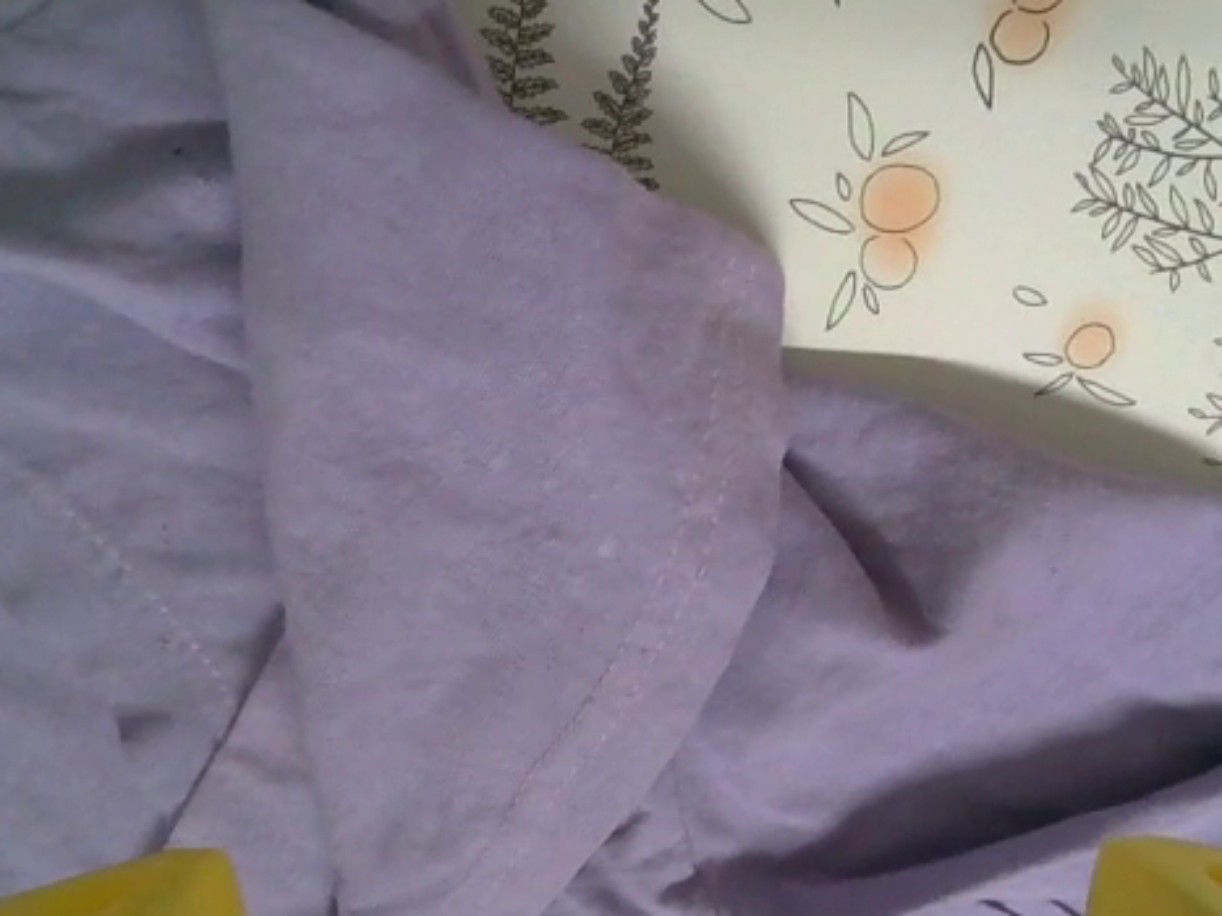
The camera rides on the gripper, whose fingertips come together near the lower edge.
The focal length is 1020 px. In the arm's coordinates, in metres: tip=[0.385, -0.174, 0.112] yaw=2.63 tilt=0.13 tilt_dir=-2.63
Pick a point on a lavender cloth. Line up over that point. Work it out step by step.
Lavender cloth: pixel (323, 485)
Going straight down, the gripper lands at: (635, 597)
Gap right in the image ≈ -0.044 m
Gap up in the image ≈ 0.021 m
Image right, in the arm's axes = (cos(yaw), sin(yaw)) = (cos(2.63), sin(2.63)) = (-0.872, 0.490)
Image up, in the arm's axes = (-sin(yaw), cos(yaw)) = (-0.490, -0.872)
Move = gap right × image right + gap up × image up = -0.044 × (-0.872, 0.490) + 0.021 × (-0.490, -0.872) = (0.028, -0.040) m
New position = tip + move = (0.385, -0.174) + (0.028, -0.040) = (0.413, -0.214) m
Length of the move = √(0.028² + (-0.040)²) = 0.049 m
Lined up to begin with (within 0.02 m)? 0.049 ≥ 0.02, so no
